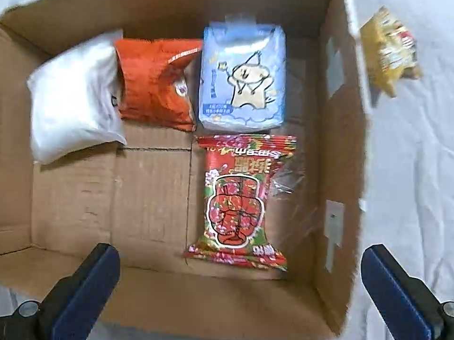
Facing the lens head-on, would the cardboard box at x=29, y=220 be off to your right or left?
right
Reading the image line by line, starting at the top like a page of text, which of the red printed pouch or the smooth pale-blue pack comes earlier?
the smooth pale-blue pack
